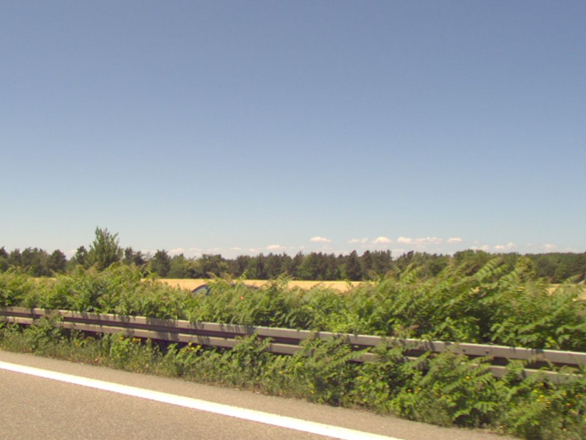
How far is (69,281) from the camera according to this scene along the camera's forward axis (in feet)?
37.7

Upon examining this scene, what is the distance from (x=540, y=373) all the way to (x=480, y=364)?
1.60 feet

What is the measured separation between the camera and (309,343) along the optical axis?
23.8 feet

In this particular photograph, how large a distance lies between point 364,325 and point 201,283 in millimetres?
3534

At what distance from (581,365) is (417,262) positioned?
2378mm

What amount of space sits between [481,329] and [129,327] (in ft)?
17.1

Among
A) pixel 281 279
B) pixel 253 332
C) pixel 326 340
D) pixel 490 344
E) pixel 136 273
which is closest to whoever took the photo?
pixel 490 344

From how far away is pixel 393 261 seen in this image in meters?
8.17

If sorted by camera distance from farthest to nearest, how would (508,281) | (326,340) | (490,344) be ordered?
1. (326,340)
2. (508,281)
3. (490,344)

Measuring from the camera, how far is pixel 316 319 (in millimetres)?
7636

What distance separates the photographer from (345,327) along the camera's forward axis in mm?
7114

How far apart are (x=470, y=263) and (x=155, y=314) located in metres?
5.01

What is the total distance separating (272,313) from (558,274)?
331cm

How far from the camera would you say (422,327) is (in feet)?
21.1

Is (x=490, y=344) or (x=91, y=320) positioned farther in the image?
(x=91, y=320)

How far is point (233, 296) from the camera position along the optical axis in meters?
8.51

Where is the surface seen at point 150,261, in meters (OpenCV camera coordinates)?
(-2.80, 0.79, 11.82)

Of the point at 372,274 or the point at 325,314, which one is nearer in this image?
the point at 325,314

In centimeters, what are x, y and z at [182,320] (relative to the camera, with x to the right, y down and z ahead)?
(-156, 139, 851)

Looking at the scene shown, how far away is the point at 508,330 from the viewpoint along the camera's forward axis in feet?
20.5

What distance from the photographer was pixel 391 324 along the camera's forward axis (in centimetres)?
699

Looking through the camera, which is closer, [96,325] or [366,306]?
[366,306]

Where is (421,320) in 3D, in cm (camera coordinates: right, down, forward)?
(135, 104, 670)
